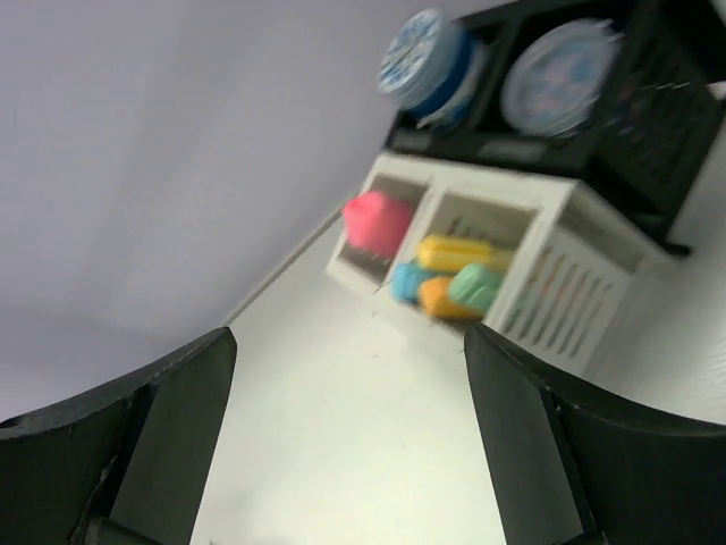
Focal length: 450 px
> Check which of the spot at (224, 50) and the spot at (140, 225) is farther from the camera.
the spot at (140, 225)
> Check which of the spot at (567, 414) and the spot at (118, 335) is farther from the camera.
the spot at (118, 335)
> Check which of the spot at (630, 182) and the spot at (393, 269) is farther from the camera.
the spot at (393, 269)
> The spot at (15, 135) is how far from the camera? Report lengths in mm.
554 mm
